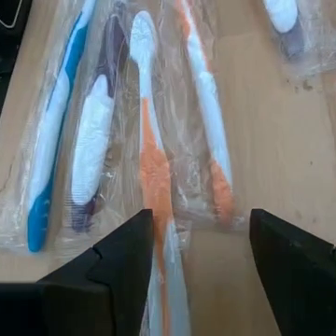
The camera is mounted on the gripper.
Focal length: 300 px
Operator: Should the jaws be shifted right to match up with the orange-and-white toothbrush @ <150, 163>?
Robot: no
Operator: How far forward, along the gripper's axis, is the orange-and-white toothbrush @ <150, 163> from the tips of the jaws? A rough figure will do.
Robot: 2 cm
